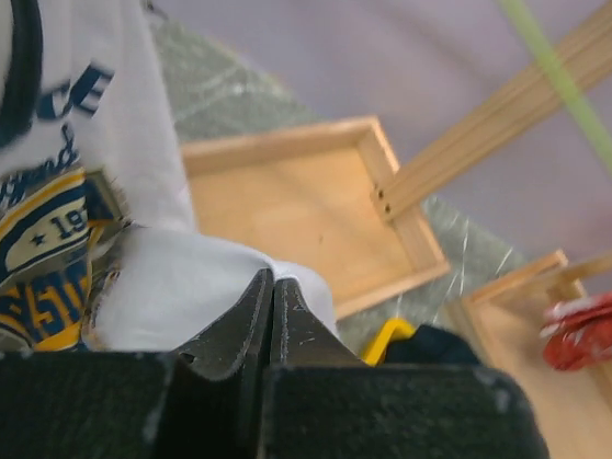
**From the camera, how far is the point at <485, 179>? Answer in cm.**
62.1 centimeters

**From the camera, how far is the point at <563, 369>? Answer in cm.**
52.0 centimeters

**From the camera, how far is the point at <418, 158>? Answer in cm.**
51.7 centimeters

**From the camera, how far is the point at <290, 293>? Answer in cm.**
11.8 centimeters

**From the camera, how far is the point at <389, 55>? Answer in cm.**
53.9 centimeters

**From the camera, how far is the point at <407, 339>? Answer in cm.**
48.3 centimeters

